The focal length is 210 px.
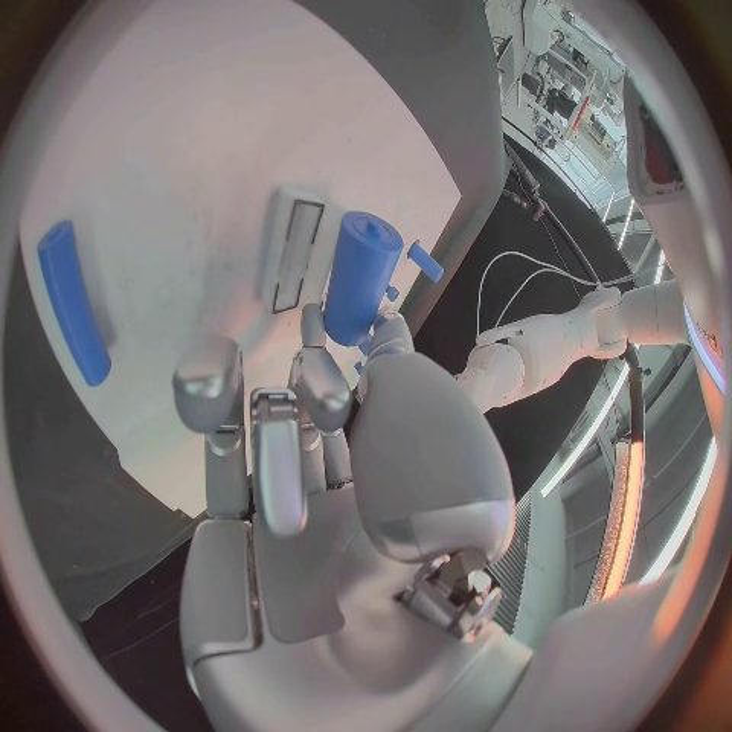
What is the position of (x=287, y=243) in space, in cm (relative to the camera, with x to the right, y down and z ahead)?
(-3.6, -5.0, 9.4)

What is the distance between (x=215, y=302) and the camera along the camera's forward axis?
0.091 meters

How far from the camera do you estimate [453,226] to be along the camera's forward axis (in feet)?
1.009

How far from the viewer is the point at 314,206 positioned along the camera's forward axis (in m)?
0.090

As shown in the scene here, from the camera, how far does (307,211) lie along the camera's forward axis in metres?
0.089

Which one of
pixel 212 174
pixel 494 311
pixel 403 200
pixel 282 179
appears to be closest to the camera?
pixel 212 174

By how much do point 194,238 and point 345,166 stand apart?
0.279ft

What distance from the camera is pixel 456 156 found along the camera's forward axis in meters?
0.169

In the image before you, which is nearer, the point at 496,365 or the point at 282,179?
the point at 282,179

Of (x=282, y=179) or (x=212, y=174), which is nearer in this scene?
(x=212, y=174)

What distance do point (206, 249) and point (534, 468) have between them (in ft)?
4.472

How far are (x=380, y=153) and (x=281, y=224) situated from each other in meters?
0.078

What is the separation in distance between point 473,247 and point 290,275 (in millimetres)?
695

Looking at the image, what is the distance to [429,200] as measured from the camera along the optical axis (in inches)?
7.35

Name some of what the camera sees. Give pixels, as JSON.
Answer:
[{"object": "blue cylinder", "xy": [360, 275]}]

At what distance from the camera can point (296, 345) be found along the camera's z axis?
0.180m

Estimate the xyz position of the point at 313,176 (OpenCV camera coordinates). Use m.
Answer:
(-0.023, -0.078, 0.087)

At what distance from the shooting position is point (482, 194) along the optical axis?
0.321 m
